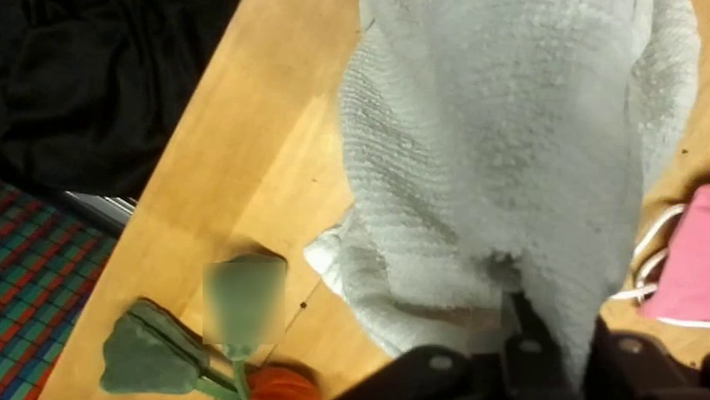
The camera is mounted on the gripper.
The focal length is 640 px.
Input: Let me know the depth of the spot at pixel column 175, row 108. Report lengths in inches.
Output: About 52.9 in from the camera.
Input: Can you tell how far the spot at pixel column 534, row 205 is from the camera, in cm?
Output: It's about 14.0 cm away.
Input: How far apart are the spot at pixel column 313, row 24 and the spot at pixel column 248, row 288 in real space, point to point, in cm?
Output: 18.8 cm
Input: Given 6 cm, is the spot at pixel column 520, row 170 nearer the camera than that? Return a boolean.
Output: false
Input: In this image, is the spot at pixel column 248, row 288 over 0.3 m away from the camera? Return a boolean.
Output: true
